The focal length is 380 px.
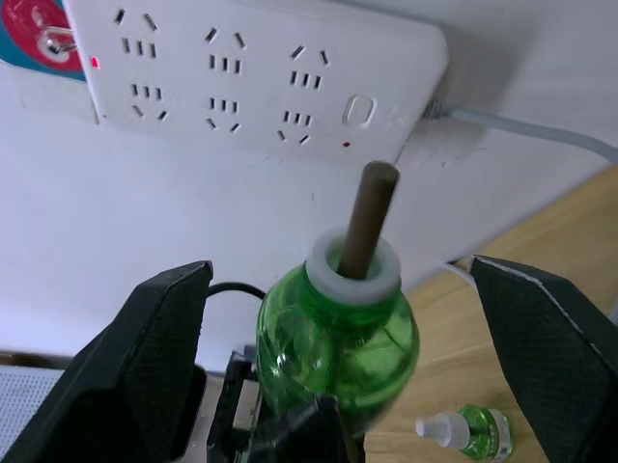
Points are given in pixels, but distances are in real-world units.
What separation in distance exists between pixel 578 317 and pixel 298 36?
18.1 cm

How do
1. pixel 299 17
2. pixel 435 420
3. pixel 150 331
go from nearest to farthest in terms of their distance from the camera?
pixel 150 331, pixel 299 17, pixel 435 420

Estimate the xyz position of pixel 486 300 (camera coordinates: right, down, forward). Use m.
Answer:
(0.046, 0.017, 0.097)

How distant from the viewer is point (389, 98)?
0.732ft

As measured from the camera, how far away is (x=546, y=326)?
72mm

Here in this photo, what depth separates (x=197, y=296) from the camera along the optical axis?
9.2 cm

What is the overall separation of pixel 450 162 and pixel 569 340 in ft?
1.118

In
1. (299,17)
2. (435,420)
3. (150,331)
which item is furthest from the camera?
(435,420)

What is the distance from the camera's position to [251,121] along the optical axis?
0.781 feet

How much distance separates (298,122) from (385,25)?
0.246ft

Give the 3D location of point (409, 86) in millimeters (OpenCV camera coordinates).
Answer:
(58, -85, 217)

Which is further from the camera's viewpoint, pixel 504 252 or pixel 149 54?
pixel 504 252

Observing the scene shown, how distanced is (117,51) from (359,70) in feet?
0.435

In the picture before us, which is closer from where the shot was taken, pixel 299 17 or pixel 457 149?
pixel 299 17

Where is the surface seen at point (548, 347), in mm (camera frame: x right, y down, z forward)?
(46, 22, 71)

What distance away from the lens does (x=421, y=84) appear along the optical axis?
8.49 inches

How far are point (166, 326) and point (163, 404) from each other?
1.5cm

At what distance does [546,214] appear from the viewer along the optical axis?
366 millimetres

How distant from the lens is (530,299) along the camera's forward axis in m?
0.077

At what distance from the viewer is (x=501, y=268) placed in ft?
0.298

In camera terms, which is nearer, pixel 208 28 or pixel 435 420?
pixel 208 28

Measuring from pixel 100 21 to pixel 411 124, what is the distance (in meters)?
0.182

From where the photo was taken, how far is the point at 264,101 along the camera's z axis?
22.5 centimetres
